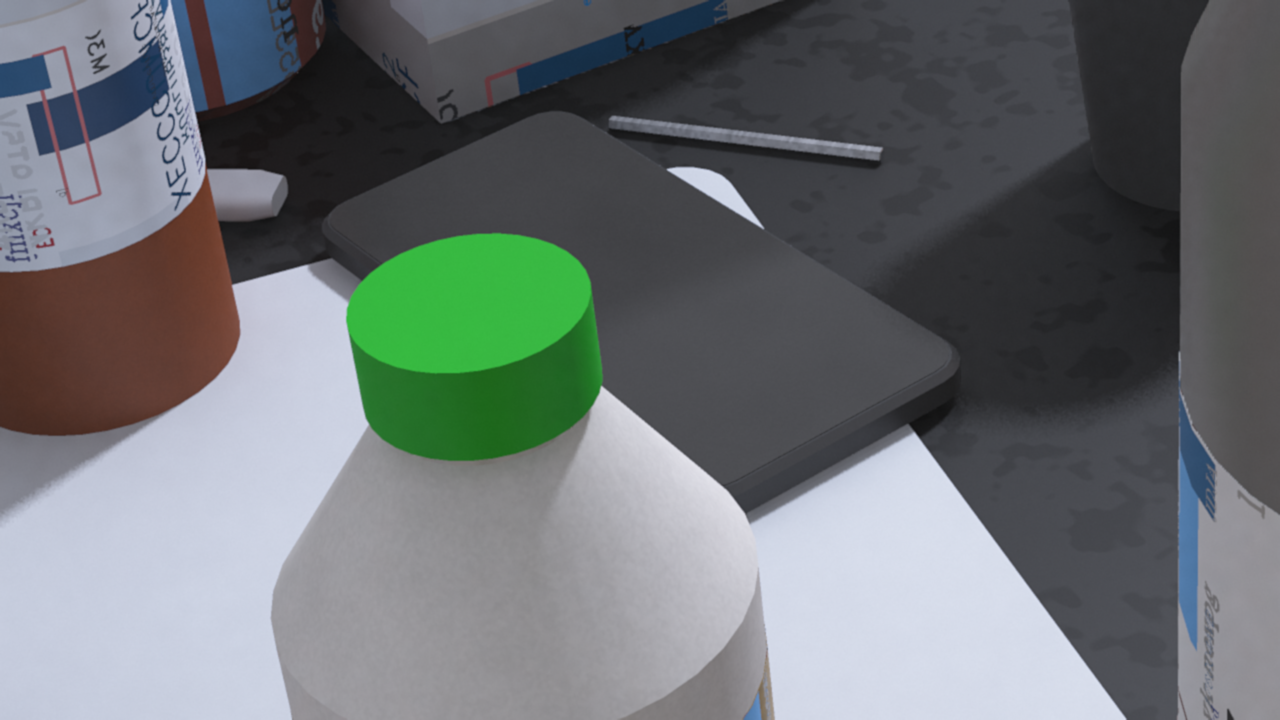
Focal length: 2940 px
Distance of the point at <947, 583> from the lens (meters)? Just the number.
0.526
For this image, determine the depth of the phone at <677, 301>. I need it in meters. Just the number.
0.594
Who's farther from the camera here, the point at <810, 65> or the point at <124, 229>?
point at <810, 65>
